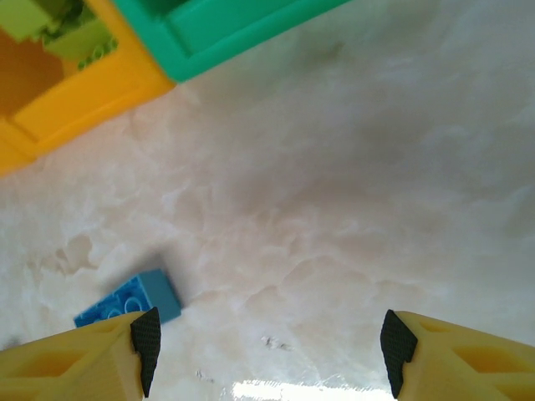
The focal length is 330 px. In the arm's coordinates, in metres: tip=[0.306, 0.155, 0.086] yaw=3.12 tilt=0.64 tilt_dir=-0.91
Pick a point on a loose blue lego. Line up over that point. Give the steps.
Loose blue lego: at (134, 301)
Going straight down, the gripper lands at: (334, 280)
Offset right in the image ~ -0.110 m
Offset up in the image ~ -0.016 m
Image right, in the arm's axes = (cos(yaw), sin(yaw)) = (cos(3.12), sin(3.12)) = (-1.000, 0.022)
Image up, in the arm's axes = (-sin(yaw), cos(yaw)) = (-0.022, -1.000)
Move = offset right * image right + offset up * image up = -0.110 * (-1.000, 0.022) + (-0.016) * (-0.022, -1.000) = (0.110, 0.014) m
New position = tip + move = (0.306, 0.155) + (0.110, 0.014) = (0.416, 0.169) m
Distance to move = sqrt(0.110**2 + 0.014**2) = 0.111 m
Lined up to begin with (within 0.02 m)? 0.111 >= 0.02, so no
